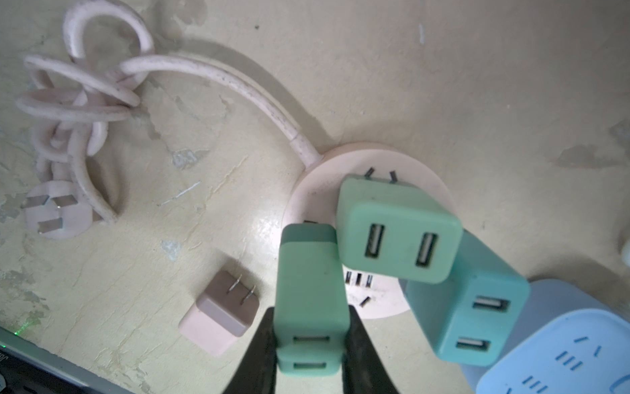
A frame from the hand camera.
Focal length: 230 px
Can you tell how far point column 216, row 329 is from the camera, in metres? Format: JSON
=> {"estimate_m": 0.161}
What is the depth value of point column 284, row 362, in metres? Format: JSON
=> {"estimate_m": 0.073}
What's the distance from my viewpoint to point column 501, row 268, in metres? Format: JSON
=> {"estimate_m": 0.085}
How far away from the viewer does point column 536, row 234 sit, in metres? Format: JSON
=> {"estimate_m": 0.153}
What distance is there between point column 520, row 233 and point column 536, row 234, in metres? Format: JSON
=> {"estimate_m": 0.010}
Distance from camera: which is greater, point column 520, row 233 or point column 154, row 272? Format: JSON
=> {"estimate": "point column 154, row 272"}
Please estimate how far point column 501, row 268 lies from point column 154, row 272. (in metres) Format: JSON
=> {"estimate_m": 0.224}
